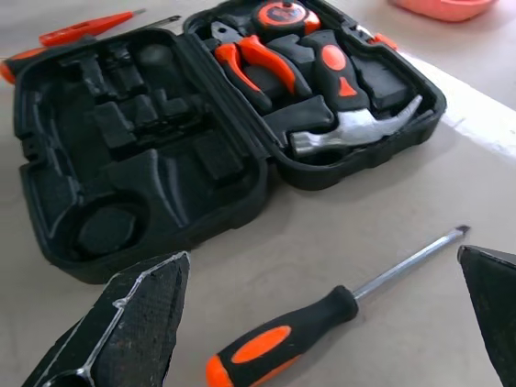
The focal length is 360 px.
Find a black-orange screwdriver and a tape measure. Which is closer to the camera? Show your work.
Black-orange screwdriver: at (266, 350), depth ≈ 17.5 cm
Tape measure: at (278, 17), depth ≈ 32.7 cm
Comparison: 17.5 < 32.7
Answer: black-orange screwdriver
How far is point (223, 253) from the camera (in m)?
0.22
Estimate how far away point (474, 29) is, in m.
0.36
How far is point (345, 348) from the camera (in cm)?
18.8
